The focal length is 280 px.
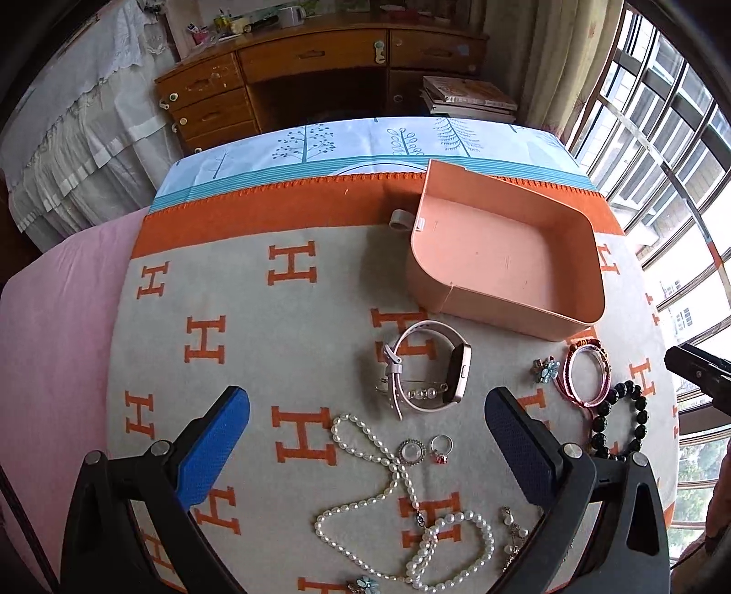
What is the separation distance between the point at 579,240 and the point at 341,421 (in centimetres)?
27.3

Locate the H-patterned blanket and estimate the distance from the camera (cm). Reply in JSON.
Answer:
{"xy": [256, 347], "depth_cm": 21.8}

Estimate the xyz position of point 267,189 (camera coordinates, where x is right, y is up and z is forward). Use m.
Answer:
(-0.109, 0.137, 0.287)

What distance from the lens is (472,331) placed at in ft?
0.704

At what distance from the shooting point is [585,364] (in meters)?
0.196

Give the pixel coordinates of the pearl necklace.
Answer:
(397, 475)

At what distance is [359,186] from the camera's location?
281 mm

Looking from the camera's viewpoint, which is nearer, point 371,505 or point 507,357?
point 371,505

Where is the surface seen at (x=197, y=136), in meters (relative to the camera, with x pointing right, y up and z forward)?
(-0.680, 0.708, 0.832)

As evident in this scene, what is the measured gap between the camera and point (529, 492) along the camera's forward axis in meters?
0.064

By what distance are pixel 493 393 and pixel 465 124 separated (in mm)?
408

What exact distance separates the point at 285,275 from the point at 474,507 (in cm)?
25.0

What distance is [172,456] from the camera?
0.060 meters

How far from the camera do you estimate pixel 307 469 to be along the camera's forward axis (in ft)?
0.590

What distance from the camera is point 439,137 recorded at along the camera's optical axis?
1.051 feet

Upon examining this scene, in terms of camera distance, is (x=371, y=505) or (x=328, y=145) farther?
(x=328, y=145)

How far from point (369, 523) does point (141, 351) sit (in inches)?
10.38

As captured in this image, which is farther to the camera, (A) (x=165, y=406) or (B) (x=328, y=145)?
(B) (x=328, y=145)

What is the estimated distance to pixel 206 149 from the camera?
0.900 meters
